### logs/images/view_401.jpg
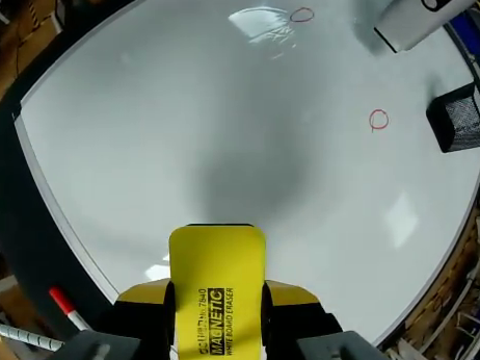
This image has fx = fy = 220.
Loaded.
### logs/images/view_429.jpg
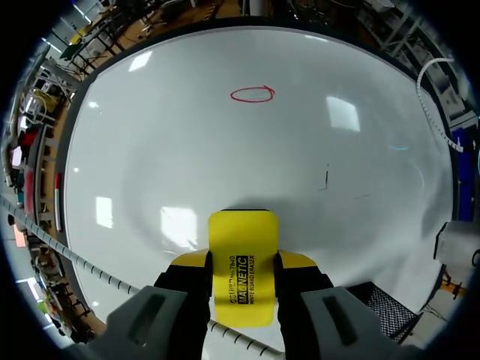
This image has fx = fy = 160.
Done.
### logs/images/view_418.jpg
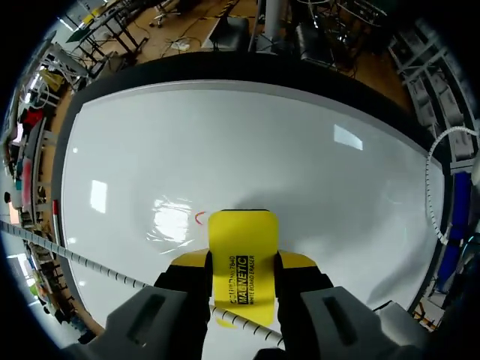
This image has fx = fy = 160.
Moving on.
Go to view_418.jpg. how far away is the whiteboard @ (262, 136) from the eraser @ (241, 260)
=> 0.116 metres
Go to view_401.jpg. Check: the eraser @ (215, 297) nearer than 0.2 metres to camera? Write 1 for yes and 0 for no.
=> 1
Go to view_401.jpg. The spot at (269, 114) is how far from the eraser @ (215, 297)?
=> 0.165 metres
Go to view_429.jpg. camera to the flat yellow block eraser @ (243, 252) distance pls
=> 0.096 metres
